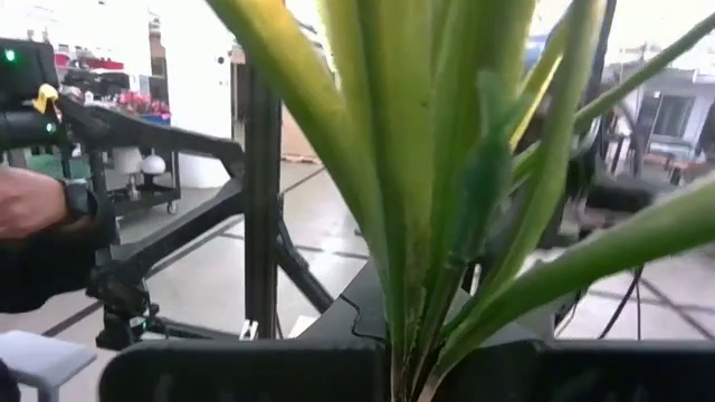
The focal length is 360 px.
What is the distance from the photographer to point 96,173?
9.251 ft

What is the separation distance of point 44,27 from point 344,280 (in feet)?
13.56

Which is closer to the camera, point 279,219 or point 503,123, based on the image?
point 503,123

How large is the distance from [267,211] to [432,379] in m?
0.41

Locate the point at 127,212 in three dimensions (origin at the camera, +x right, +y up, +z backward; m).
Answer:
(-1.981, -0.088, -3.091)

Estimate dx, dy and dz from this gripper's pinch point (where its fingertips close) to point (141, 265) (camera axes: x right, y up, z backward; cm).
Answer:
(-34.6, -7.8, -44.7)

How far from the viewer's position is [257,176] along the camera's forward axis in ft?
1.47

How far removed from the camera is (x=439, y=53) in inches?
2.48

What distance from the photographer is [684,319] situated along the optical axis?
2.40 meters

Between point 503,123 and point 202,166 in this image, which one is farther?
point 202,166

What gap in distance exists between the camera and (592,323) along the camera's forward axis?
7.472ft

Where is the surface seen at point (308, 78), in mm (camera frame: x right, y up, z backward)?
(-9, 22, -65)

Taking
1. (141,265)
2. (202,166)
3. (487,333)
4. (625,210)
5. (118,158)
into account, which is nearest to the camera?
(487,333)

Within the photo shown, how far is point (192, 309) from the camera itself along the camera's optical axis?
207.0 centimetres

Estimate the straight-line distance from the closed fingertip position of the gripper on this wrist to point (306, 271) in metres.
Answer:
0.39

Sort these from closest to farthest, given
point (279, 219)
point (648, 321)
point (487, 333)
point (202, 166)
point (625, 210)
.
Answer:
point (487, 333), point (625, 210), point (279, 219), point (648, 321), point (202, 166)

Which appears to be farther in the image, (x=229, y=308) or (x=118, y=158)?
(x=118, y=158)

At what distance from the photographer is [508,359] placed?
4.2 centimetres

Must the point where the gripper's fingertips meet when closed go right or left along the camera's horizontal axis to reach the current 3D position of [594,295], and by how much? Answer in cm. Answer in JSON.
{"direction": "right", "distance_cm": 171.9}

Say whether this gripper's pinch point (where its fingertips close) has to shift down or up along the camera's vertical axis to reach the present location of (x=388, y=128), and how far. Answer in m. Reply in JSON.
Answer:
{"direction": "up", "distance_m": 0.032}

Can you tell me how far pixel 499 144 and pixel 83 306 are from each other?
99.22 inches

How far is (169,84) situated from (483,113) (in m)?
4.17

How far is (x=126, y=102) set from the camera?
2.96 m

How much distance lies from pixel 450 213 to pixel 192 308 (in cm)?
231.9

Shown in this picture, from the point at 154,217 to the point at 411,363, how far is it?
3658 millimetres

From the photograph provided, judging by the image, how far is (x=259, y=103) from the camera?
1.385 feet

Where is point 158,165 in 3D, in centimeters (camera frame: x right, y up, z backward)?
(-184.5, 33.8, -331.8)
